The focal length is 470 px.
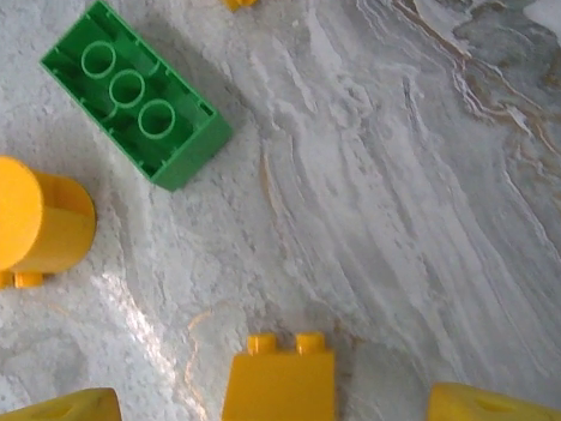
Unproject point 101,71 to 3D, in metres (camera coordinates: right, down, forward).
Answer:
(-0.065, -0.050, 0.170)

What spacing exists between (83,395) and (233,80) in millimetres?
125

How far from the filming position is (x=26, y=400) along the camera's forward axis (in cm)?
17.0

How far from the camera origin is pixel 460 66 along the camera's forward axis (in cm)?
16.3

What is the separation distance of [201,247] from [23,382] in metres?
0.09

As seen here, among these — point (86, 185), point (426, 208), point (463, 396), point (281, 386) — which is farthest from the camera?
point (86, 185)

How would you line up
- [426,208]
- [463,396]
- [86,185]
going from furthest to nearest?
1. [86,185]
2. [426,208]
3. [463,396]

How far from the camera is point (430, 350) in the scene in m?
0.15

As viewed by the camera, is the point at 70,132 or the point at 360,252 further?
the point at 70,132

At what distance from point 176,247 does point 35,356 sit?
69 mm

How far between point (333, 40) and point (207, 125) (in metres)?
0.06

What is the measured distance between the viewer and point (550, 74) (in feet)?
0.52

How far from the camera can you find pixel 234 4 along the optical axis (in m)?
0.18

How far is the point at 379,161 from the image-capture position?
0.16m

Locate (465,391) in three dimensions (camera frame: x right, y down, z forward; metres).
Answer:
(0.034, 0.033, 0.084)

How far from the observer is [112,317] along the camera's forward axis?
16.9cm

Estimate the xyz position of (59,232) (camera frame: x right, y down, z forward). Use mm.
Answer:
(-75, 7, 156)

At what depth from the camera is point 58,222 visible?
6.06 inches

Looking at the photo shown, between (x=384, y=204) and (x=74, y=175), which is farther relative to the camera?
(x=74, y=175)

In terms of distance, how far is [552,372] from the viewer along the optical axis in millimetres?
143

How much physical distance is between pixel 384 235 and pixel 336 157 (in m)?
0.03

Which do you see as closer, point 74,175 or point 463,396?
point 463,396
